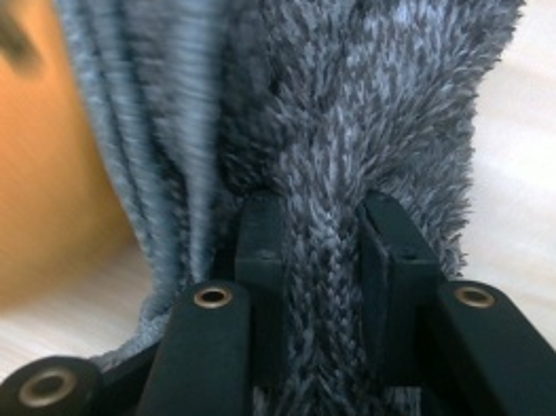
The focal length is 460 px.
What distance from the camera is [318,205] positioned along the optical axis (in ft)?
0.29

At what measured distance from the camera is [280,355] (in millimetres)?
75

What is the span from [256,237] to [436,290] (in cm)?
3.0

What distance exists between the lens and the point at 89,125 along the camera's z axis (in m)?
0.09

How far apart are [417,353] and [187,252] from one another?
0.05m

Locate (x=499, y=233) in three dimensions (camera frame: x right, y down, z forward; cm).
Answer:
(7.7, 0.9, 15.9)

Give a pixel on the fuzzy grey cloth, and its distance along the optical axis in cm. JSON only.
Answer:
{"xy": [339, 77], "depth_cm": 9.5}

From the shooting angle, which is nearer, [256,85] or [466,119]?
[256,85]

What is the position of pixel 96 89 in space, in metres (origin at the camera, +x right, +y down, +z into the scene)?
(-0.032, -0.021, 0.081)

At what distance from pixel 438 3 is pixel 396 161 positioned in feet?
0.11

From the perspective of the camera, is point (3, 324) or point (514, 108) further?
point (514, 108)

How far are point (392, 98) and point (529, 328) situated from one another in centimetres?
5.1

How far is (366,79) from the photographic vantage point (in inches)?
3.70

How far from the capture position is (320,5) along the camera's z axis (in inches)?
3.62

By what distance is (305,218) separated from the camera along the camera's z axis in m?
0.09

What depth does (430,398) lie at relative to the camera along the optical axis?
0.07 m

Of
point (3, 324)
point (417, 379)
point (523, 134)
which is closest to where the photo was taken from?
point (417, 379)

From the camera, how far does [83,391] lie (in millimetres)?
57
